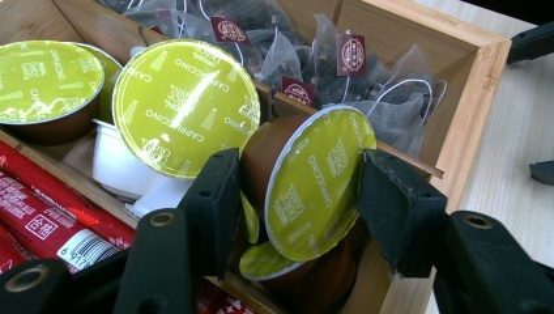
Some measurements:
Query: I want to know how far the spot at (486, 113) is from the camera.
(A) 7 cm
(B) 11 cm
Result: B
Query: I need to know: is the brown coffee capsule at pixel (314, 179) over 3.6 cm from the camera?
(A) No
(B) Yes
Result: B
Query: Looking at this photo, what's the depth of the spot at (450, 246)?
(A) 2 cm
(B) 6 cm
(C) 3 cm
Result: B
